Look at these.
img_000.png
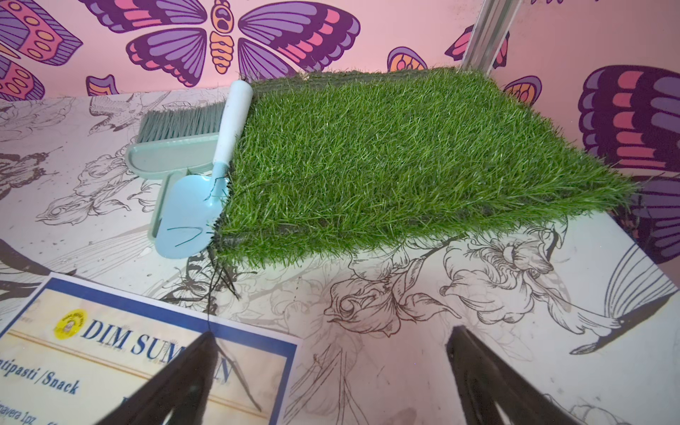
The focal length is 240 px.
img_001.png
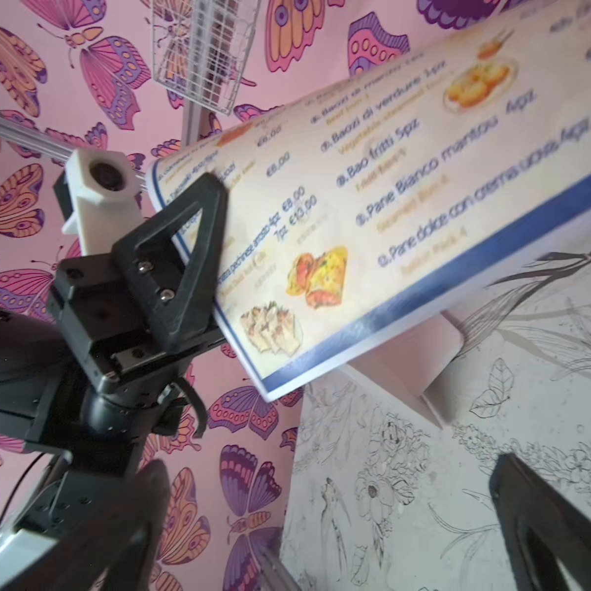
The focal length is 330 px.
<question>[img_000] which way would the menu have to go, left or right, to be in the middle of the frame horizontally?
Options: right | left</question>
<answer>right</answer>
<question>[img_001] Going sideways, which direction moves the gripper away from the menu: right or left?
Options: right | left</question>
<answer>left</answer>
